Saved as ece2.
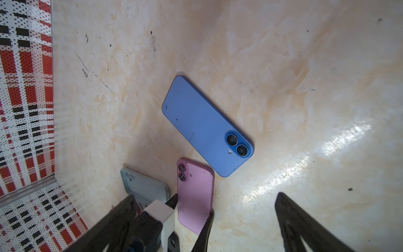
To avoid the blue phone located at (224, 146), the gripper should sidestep left.
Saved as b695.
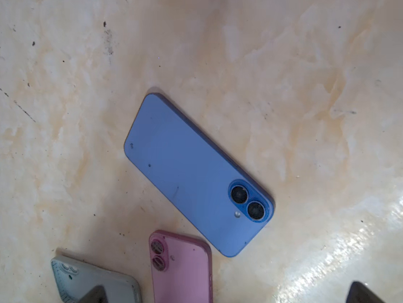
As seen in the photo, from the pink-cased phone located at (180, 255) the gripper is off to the right.
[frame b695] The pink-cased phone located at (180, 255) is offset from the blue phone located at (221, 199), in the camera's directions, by 41 mm left, 57 mm down and 35 mm forward.
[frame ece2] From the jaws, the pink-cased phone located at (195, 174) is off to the left as seen in the photo.
